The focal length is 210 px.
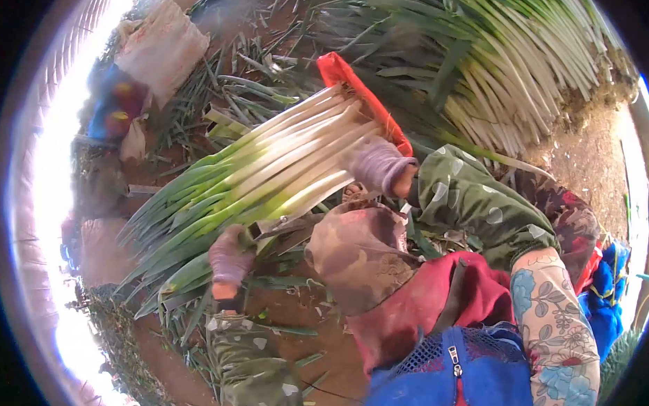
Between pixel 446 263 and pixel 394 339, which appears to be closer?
pixel 394 339

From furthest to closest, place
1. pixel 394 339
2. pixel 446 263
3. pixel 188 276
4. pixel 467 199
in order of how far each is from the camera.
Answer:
1. pixel 188 276
2. pixel 446 263
3. pixel 394 339
4. pixel 467 199

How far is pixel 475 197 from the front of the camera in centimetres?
22.1

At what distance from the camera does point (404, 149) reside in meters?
0.350

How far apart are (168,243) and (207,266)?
0.602ft

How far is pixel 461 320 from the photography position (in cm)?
26.0

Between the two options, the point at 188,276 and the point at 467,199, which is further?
the point at 188,276

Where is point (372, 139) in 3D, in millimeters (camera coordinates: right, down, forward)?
(90, -119, 383)

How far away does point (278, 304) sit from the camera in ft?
2.595

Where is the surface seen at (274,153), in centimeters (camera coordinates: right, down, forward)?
(-11.3, -11.0, 46.5)

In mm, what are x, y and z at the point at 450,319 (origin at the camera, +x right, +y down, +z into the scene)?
(208, 197, 273)

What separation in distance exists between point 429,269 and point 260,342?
339mm

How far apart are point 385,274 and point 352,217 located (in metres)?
0.094

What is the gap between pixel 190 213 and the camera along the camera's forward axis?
473mm

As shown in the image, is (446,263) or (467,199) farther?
(446,263)

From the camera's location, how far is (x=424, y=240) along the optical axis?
634mm

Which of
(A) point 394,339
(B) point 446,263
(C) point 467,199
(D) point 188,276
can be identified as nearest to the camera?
(C) point 467,199

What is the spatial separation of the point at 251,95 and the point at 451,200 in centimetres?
98.4

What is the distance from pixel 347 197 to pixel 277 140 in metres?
0.301

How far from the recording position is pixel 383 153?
1.132ft

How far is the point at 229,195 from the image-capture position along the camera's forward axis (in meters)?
0.471

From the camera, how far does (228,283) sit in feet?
1.170

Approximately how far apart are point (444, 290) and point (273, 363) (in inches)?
12.26
